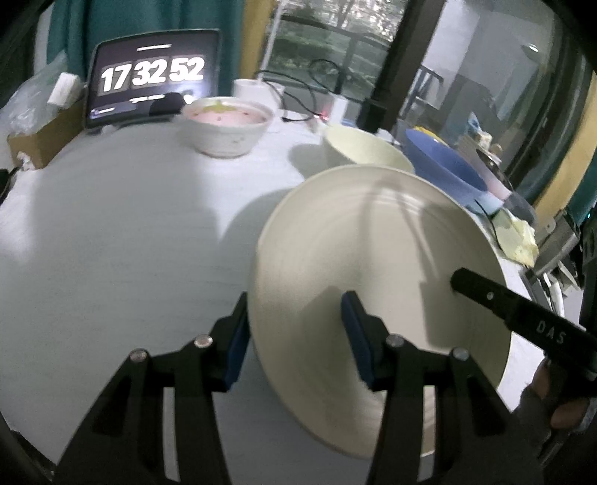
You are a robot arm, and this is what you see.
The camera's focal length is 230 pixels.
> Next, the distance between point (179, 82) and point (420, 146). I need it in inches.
Roughly 16.9 in
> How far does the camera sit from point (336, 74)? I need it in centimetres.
Roughly 47.6 cm
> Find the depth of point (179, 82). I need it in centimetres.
Roughly 27.8 cm
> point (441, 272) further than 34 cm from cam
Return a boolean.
False
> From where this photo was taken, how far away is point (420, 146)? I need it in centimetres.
Roughly 33.3 cm
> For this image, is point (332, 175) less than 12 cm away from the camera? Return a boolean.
False
